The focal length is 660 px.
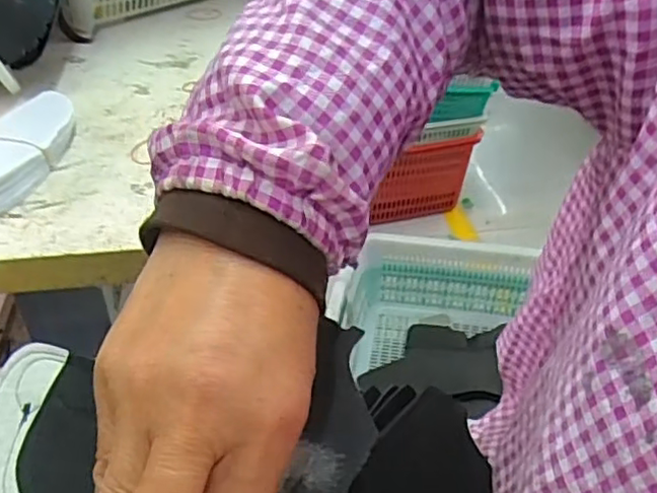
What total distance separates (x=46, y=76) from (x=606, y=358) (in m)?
0.786

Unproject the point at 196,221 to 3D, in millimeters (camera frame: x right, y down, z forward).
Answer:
(-46, -8, 224)

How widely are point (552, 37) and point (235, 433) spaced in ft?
0.716

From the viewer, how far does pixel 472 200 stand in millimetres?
1922

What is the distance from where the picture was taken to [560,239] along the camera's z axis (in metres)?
0.429

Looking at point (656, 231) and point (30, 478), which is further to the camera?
point (30, 478)

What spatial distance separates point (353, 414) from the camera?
0.340 meters

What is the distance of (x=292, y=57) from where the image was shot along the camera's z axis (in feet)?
0.815

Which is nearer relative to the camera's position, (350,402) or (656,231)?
(656,231)

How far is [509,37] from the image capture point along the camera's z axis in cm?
30.6

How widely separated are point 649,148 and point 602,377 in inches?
3.87

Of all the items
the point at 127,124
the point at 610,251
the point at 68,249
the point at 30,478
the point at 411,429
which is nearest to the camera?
the point at 610,251

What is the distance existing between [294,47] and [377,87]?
0.035m

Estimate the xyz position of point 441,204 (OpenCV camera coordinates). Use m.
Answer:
(0.315, -0.117, 1.882)

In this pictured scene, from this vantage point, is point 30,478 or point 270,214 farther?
point 30,478

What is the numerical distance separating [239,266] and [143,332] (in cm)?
3.9

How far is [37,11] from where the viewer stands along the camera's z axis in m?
0.762

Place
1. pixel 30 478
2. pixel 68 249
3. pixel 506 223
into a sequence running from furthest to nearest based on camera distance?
pixel 506 223, pixel 68 249, pixel 30 478

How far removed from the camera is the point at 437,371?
3.736 ft

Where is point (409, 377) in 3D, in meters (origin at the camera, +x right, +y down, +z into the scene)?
(0.137, 0.229, 1.137)

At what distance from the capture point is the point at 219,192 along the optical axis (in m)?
0.230

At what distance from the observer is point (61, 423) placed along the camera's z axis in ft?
1.129
